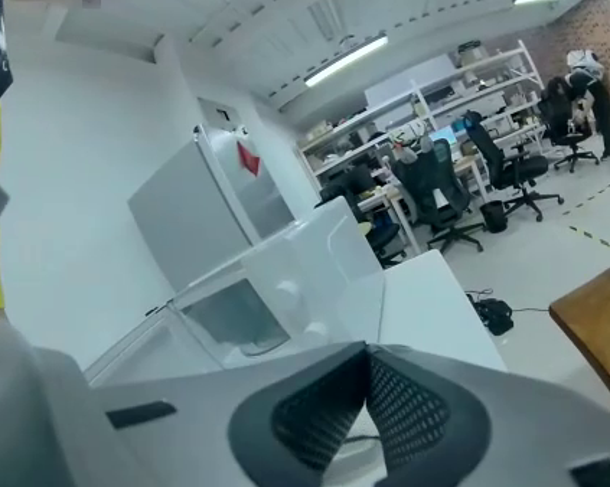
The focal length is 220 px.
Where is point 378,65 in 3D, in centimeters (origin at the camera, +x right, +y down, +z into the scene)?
(101.5, -289.3, 276.1)

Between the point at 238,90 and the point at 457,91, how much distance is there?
10.655 ft

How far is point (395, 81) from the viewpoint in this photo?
10.341 ft

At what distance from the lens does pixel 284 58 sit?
2377 millimetres

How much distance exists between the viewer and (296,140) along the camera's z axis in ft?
11.66

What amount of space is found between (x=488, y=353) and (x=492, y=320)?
1.10 m

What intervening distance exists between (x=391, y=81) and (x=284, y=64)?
6.694 ft

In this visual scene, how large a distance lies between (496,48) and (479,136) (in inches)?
105.31

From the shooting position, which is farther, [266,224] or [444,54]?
[444,54]

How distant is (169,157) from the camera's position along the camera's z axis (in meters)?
1.37

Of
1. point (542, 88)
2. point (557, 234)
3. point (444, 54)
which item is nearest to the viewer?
point (557, 234)

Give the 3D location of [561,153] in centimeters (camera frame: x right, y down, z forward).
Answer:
(351.6, -131.3, 156.3)

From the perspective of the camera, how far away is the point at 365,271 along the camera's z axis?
0.45 meters

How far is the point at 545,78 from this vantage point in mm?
1707

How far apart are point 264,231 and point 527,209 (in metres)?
2.46

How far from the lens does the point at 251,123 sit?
2024mm

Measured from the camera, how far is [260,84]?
277.7cm

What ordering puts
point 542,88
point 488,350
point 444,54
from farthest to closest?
point 444,54, point 542,88, point 488,350

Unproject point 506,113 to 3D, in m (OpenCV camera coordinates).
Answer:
(2.671, -1.864, 1.874)

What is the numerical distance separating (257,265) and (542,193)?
288.6 centimetres

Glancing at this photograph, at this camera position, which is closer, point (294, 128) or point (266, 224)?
point (266, 224)

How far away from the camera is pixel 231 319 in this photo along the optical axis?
0.60 metres

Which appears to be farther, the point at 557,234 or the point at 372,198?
the point at 372,198
